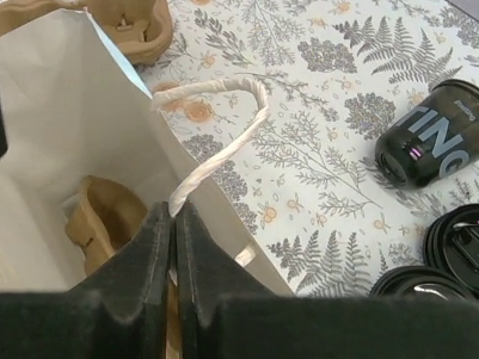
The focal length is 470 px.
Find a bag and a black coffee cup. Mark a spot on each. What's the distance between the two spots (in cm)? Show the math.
Bag: at (49, 74), depth ≈ 32.7 cm
Black coffee cup: at (458, 128), depth ≈ 43.4 cm
Difference in the image plane ≈ 35.2 cm
Depth difference = 43.4 − 32.7 = 10.7 cm
Total distance = √(difference in the image plane² + depth difference²) = √(35.2² + 10.7²) = 36.8 cm
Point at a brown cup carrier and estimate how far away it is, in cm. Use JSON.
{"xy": [131, 11], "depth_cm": 56.3}
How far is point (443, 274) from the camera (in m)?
0.354
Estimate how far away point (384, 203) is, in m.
0.483
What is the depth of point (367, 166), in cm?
50.2
